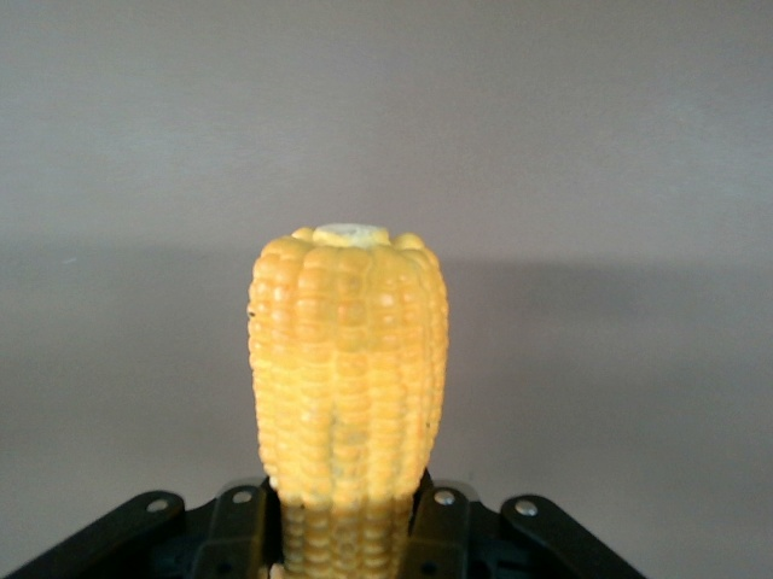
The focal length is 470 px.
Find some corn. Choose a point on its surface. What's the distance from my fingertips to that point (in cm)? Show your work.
Where the fingertips would meet: pixel (358, 461), depth ≈ 16.4 cm
Corn: pixel (347, 310), depth ≈ 10.8 cm
Forward = object depth - fingertip depth = 10.8 - 16.4 = -5.6 cm
Right of the fingertips ≈ 0.1 cm
Down from the fingertips ≈ -5.5 cm
Distance = √(forward² + right² + down²) = √((-5.6)² + 0.1² + (-5.5)²) = 7.8 cm
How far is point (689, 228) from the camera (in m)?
0.260
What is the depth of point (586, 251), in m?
0.265
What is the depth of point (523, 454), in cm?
28.8
